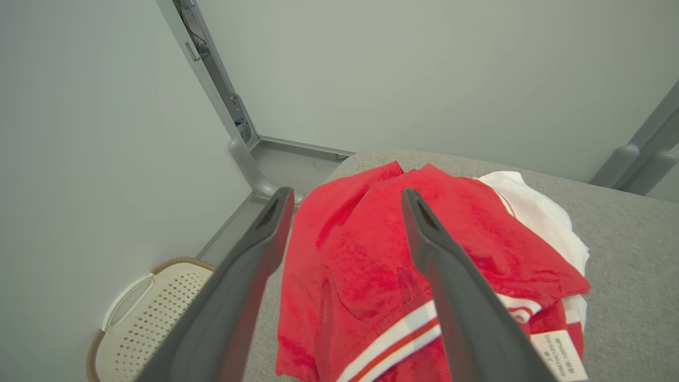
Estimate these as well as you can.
Find the real distance, not the image one, between pixel (172, 66) and pixel (264, 31).
approx 0.254 meters

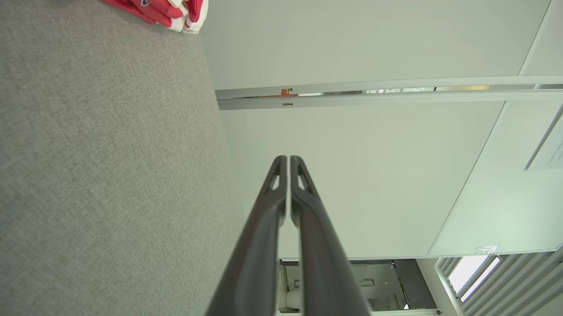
Find the real distance, not the image one, between pixel (85, 17) and pixel (417, 203).
approx 1.152 meters

